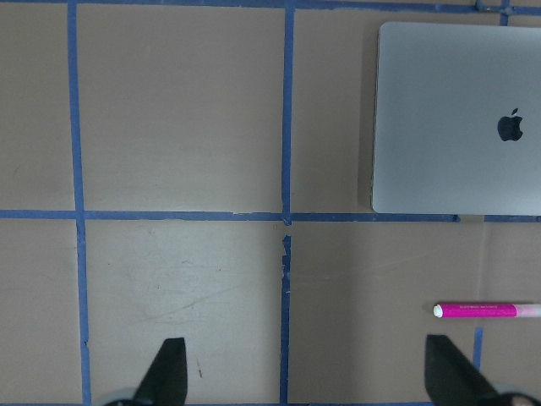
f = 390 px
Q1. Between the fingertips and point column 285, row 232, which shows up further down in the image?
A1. The fingertips are further down in the image.

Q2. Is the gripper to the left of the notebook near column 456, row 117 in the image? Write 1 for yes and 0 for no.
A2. 1

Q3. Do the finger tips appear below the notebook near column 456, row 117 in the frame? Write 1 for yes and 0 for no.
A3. 1.

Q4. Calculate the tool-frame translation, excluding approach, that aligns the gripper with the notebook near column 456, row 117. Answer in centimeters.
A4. It's 19.5 centimeters right and 12.3 centimeters up in the gripper's frame.

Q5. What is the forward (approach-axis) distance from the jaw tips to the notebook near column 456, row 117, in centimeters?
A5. Something like 30.3 centimeters.

